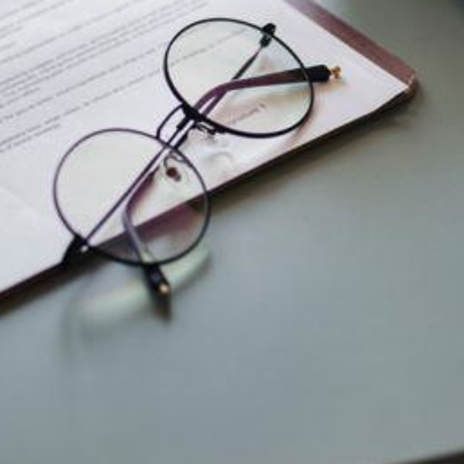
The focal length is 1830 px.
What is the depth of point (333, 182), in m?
0.606
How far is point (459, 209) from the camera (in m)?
0.595
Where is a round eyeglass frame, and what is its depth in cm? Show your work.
Pixel: (207, 119)
Edges: (162, 56), (312, 112)
Span in the image = √((312 − 162)² + (112 − 56)²) = 160 px
True span ≈ 5.3 cm
Distance from the camera = focal length × true span / span in the image = 1830 × 5.3 / 160 = 60.6 cm
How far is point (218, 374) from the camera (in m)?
0.555
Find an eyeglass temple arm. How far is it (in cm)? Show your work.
Pixel: (267, 81)
Edges: (195, 103), (340, 69)
Span in the image = √((340 − 195)² + (103 − 69)²) = 149 px
True span ≈ 5.1 cm
Distance from the camera = focal length × true span / span in the image = 1830 × 5.1 / 149 = 62.6 cm
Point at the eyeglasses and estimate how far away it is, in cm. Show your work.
Pixel: (155, 169)
Edges: (72, 256), (277, 40)
Span in the image = √((277 − 72)² + (256 − 40)²) = 298 px
True span ≈ 9.8 cm
Distance from the camera = focal length × true span / span in the image = 1830 × 9.8 / 298 = 60.2 cm
